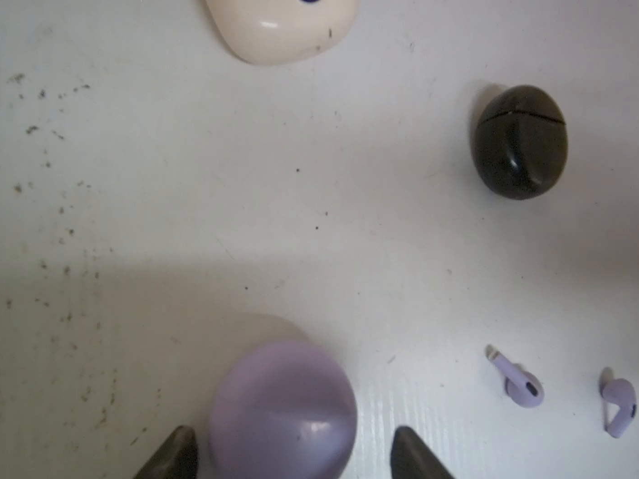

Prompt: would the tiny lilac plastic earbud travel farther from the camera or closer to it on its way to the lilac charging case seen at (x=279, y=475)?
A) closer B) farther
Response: A

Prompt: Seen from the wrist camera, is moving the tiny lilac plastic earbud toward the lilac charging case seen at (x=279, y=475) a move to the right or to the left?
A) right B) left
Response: B

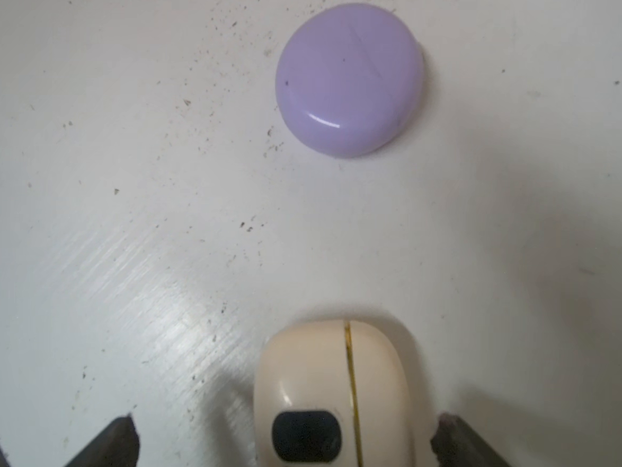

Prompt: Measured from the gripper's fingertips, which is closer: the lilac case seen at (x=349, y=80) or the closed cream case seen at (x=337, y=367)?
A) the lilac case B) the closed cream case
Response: B

